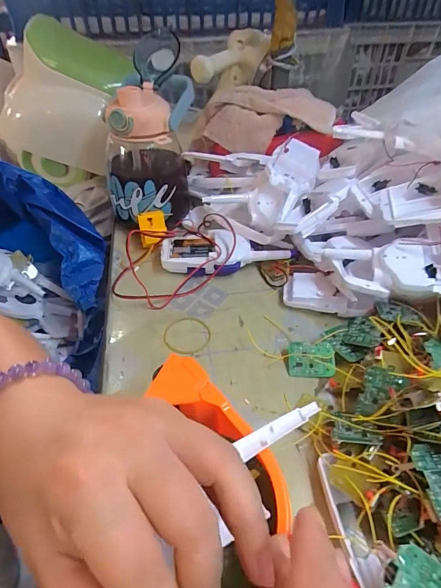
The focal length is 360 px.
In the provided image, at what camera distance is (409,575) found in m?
0.20

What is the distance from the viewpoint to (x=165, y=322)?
38.9 centimetres

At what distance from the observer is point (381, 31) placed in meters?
1.01

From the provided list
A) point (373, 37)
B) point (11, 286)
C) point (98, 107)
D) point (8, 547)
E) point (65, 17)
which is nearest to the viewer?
point (8, 547)

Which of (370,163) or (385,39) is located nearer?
(370,163)

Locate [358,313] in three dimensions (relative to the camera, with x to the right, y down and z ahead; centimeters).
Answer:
(14.4, 2.1, 38.0)

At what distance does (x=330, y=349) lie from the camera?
1.135 feet

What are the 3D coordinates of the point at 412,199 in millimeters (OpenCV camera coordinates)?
(199, -98, 375)

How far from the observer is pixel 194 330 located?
382 millimetres

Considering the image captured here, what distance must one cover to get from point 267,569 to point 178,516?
0.04 metres

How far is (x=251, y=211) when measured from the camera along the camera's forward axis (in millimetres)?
457

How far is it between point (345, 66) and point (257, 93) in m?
0.67

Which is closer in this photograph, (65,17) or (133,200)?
(133,200)

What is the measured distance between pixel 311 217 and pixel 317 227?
1.5 cm

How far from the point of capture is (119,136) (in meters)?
0.45

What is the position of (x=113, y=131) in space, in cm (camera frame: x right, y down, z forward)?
(-13.0, -19.9, 44.4)

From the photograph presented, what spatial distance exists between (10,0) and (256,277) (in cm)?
86.8

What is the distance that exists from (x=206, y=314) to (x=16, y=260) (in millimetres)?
306

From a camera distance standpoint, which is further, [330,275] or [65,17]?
[65,17]

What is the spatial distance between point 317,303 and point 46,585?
32.2 cm

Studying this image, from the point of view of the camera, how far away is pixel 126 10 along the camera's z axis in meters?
0.85

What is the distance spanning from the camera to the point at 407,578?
20.2 centimetres

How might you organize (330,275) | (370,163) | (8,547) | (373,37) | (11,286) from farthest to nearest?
1. (373,37)
2. (11,286)
3. (370,163)
4. (330,275)
5. (8,547)
